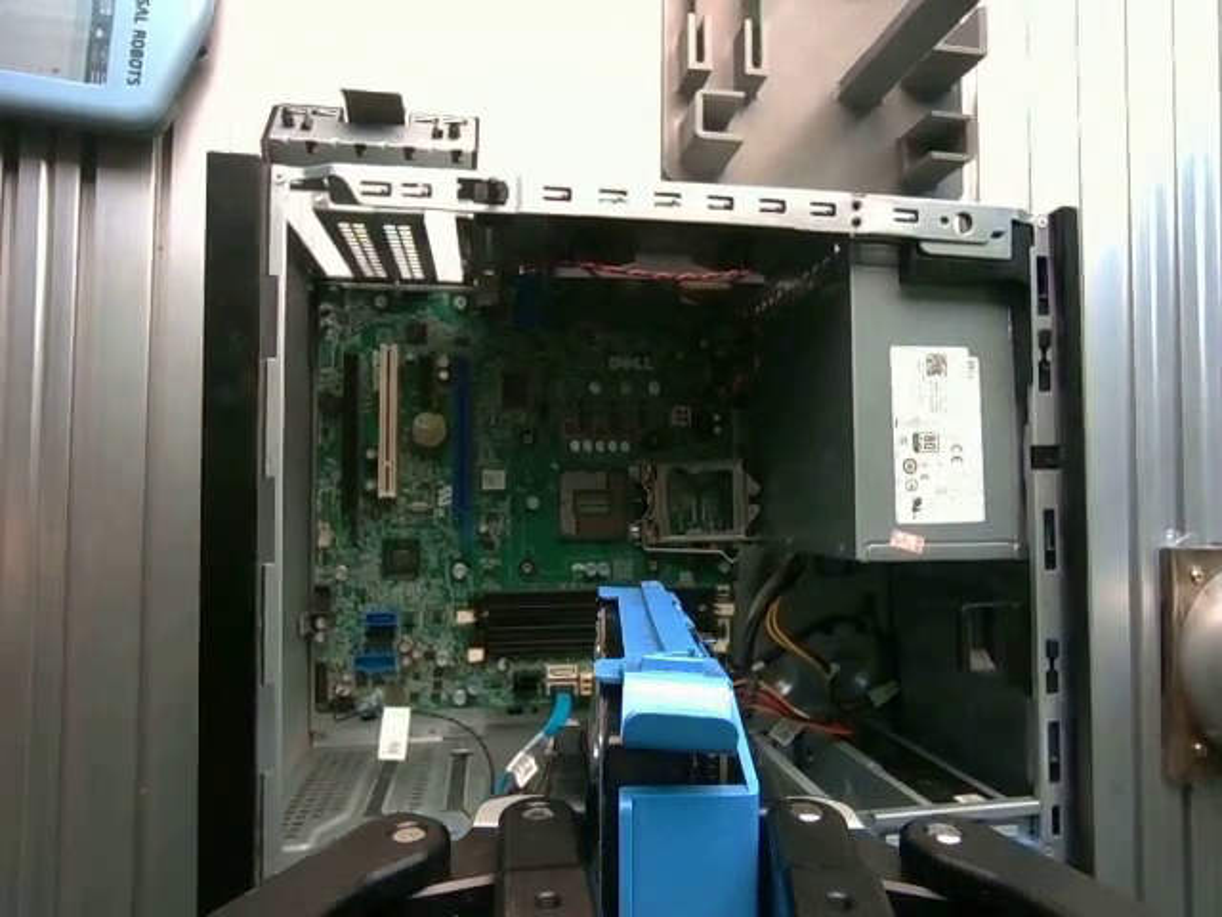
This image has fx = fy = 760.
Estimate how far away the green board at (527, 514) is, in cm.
43.2
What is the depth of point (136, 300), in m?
0.43
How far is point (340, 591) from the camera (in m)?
0.42
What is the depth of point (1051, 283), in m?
0.33
